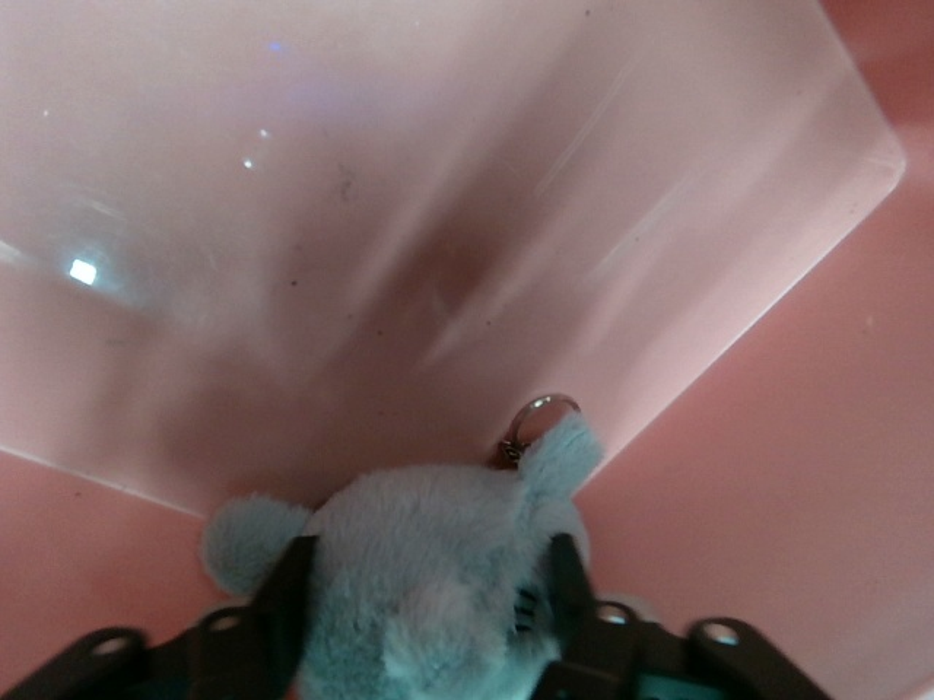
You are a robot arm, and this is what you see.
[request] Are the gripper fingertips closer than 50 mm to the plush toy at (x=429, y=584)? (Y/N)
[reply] Y
